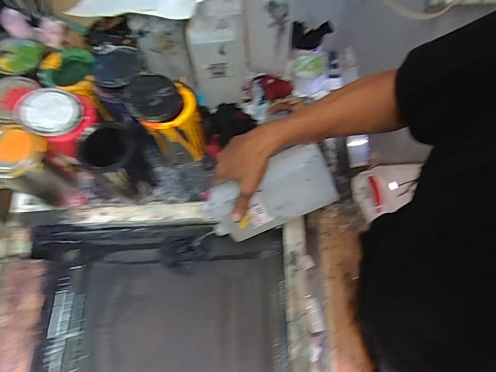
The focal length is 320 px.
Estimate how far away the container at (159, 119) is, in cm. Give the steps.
Edges: (138, 75), (203, 159)
True size ≈ 22.8 cm
Apparent size = sqrt((203 - 138)^2 + (159 - 75)^2) = 106 px
Depth = focal length * true size / apparent size = 320 * 22.8 / 106 = 68.8 cm
